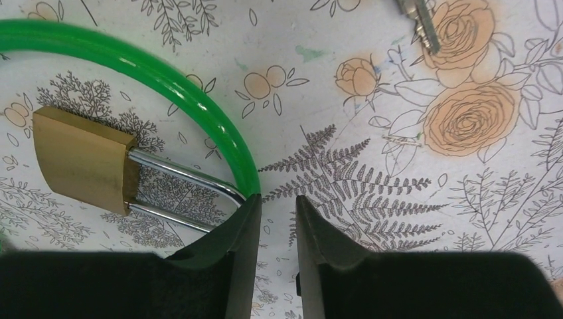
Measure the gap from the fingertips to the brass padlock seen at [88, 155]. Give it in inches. 3.8
